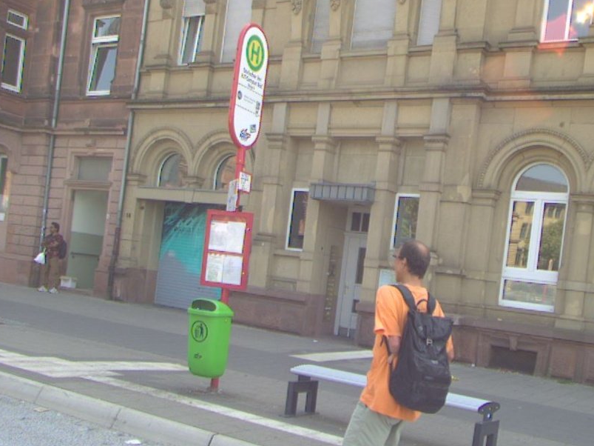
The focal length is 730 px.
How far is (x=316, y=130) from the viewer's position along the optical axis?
15335 millimetres

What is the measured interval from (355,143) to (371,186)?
1.22 m

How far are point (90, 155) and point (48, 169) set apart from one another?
5.24 ft

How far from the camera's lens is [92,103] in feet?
65.3

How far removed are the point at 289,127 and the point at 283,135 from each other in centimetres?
23

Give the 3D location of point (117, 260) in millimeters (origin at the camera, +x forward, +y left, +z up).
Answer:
(18675, 4503, -929)

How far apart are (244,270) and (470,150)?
291 inches

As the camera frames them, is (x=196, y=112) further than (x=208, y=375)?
Yes

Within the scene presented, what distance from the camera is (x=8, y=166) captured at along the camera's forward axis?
24624 millimetres

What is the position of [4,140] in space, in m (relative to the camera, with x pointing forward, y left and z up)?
(20.65, 7.94, 2.11)

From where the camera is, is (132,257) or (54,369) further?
(132,257)

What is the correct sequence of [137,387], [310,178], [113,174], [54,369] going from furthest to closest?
1. [113,174]
2. [310,178]
3. [54,369]
4. [137,387]

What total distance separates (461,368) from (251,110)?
14.3 feet

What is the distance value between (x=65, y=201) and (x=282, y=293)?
8.05 meters

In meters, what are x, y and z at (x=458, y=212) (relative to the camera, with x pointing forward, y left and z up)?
(13.38, -2.98, 0.18)

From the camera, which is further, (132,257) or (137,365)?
(132,257)

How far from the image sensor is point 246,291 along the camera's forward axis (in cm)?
721

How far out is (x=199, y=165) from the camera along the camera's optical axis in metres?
17.6

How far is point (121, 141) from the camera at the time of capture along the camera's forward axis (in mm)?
19095

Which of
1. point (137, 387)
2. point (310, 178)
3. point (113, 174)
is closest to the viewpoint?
point (137, 387)

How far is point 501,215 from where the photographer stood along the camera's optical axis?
13335mm

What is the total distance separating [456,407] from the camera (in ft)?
12.1

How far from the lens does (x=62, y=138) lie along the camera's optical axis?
67.3 feet
